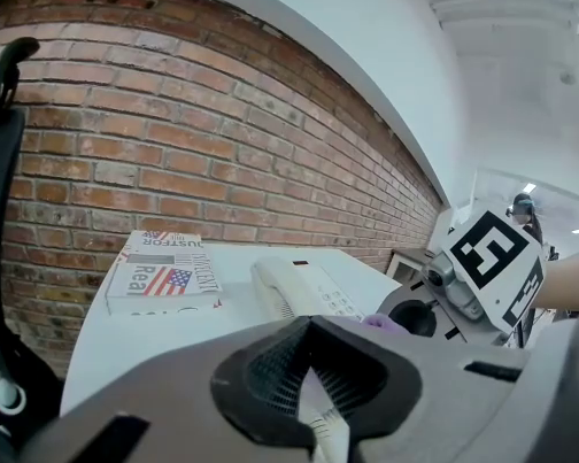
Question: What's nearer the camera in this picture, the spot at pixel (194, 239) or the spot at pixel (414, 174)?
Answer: the spot at pixel (194, 239)

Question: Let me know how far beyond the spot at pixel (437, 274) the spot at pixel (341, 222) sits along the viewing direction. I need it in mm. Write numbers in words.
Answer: six hundred eighty-six millimetres

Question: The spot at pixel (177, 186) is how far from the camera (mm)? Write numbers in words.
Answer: four hundred eighteen millimetres

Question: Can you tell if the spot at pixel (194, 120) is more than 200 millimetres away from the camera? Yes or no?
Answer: yes

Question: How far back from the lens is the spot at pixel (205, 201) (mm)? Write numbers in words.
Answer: four hundred sixty-nine millimetres

